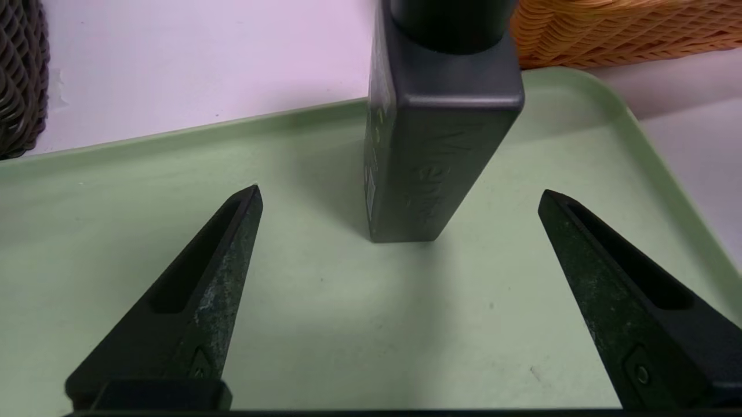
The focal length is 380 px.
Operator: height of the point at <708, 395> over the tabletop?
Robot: 10.6 centimeters.
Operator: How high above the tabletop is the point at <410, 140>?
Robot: 8.8 centimeters.
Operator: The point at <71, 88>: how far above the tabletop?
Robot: 0.0 centimeters.
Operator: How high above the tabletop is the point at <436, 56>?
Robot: 10.5 centimeters.
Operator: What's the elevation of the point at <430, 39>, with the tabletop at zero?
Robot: 10.8 centimeters.
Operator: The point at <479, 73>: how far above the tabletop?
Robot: 10.5 centimeters.
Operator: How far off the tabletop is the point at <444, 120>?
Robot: 9.8 centimeters.
